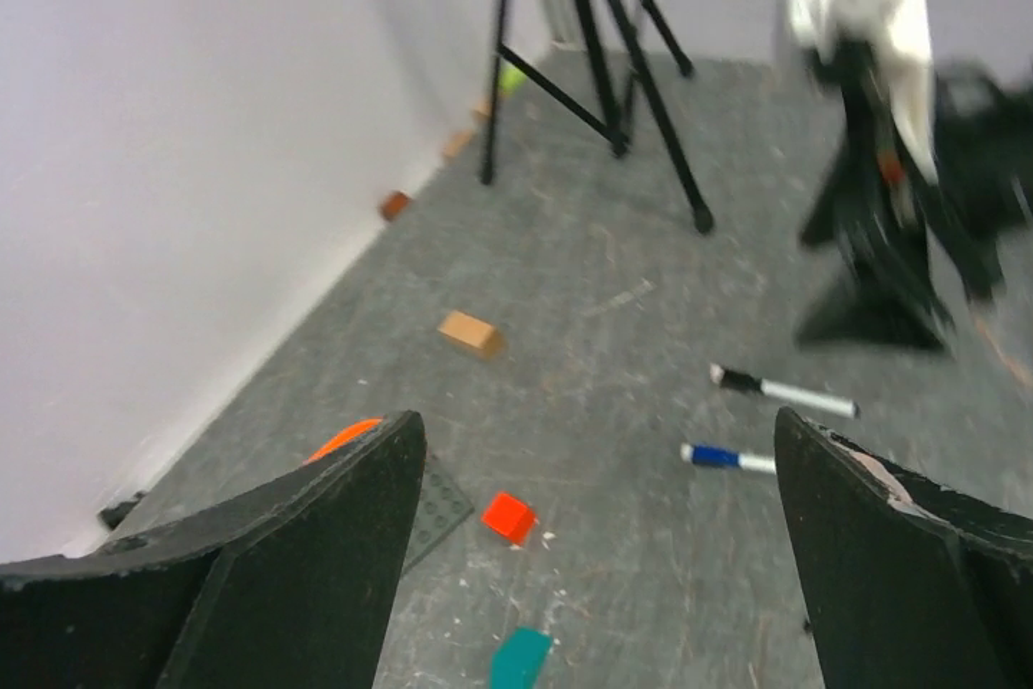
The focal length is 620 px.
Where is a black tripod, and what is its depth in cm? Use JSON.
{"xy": [619, 111], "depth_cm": 63.0}
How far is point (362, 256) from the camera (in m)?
0.683
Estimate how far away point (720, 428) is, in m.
0.467
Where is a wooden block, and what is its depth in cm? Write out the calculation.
Location: (475, 336)
Edge pixels: (444, 320), (502, 349)
Span in pixels = sqrt((502 - 444)^2 + (349 - 320)^2) = 65 px
Real span ≈ 5.9 cm
Distance = focal length * real span / span in pixels = 620 * 5.9 / 65 = 56.3 cm
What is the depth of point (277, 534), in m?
0.081
